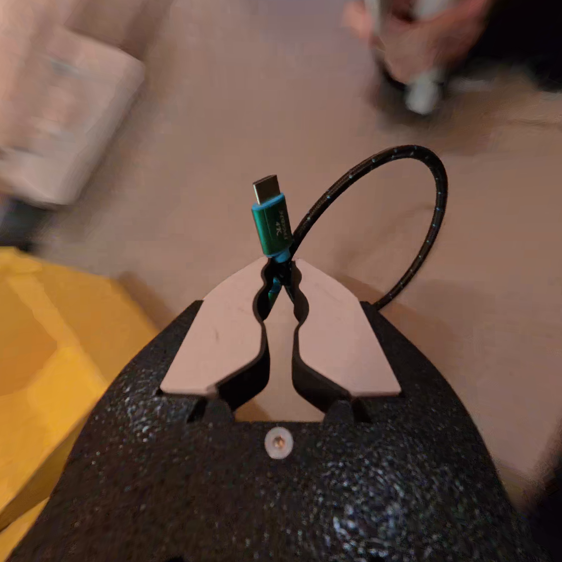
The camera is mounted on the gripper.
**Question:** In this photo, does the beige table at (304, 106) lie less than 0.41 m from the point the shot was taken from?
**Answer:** Yes

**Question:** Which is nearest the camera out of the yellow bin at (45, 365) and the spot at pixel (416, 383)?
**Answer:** The spot at pixel (416, 383)

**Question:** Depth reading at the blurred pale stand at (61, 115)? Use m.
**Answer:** Roughly 0.32 m

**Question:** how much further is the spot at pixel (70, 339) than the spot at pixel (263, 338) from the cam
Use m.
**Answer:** Roughly 0.09 m

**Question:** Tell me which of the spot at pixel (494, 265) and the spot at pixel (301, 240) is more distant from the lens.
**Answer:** The spot at pixel (494, 265)

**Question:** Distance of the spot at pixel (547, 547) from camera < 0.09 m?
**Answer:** No

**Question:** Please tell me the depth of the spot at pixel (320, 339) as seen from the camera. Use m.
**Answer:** Roughly 0.08 m

